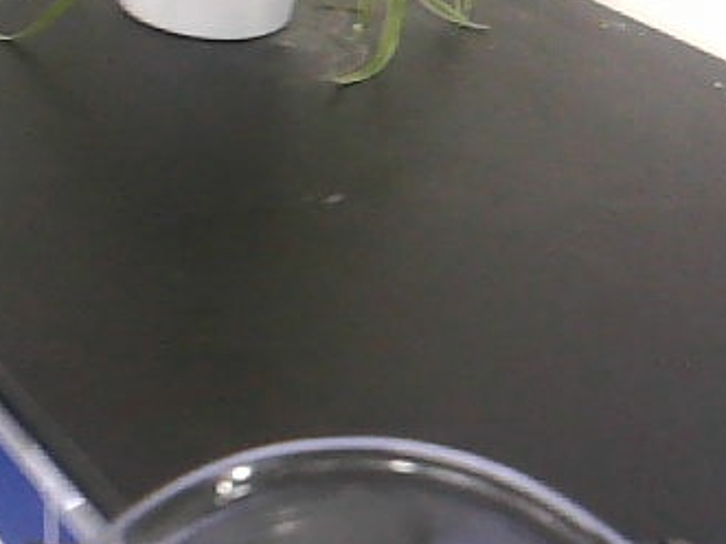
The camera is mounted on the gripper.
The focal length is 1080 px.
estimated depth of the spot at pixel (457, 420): 21.5 inches
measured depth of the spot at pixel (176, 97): 31.6 inches
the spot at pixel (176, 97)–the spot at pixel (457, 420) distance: 14.7 inches
